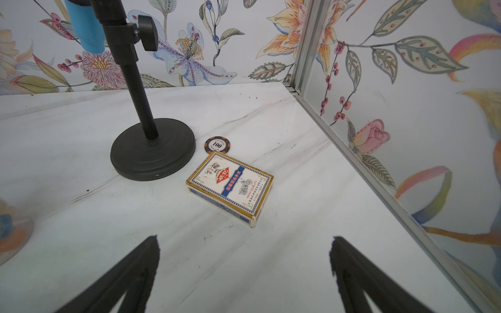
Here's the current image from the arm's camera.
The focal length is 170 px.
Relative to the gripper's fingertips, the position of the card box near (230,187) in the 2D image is higher.
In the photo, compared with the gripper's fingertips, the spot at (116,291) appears lower.
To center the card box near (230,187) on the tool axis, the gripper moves 0.018 m to the left and 0.036 m down.
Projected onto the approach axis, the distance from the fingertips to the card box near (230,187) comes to 0.098 m.
